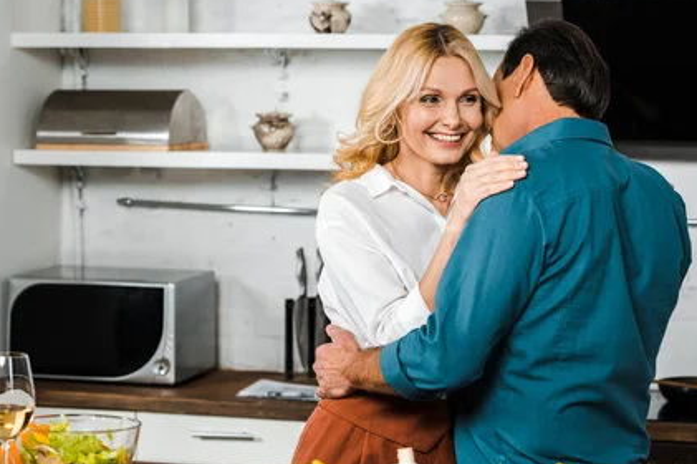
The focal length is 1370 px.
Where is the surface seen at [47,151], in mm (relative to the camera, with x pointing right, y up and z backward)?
(-956, 255, -4378)

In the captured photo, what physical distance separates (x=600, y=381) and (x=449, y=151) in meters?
0.63

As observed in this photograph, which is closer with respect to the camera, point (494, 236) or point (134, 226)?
point (494, 236)

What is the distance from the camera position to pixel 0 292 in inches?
170

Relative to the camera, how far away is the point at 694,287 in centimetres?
429

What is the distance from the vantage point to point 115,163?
170 inches

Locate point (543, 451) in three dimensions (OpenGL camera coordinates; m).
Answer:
(0.34, -0.38, -2.39)

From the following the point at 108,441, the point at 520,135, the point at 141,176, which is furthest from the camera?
the point at 141,176

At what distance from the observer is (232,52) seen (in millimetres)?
4572

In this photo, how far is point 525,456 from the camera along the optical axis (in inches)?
94.6

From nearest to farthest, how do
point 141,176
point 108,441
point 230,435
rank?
1. point 108,441
2. point 230,435
3. point 141,176

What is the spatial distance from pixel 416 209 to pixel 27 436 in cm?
102

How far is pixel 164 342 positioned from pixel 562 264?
208 centimetres

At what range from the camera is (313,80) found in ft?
14.9

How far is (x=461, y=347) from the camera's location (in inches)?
88.9

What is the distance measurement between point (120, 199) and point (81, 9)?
2.16ft

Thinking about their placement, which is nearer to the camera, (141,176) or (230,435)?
(230,435)

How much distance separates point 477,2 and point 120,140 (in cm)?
121

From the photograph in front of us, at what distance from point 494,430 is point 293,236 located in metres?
2.22

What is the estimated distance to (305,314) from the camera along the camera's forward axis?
14.2ft

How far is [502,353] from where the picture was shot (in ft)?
7.87

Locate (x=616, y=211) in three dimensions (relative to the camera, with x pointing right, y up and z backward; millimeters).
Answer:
(465, 36, -2362)
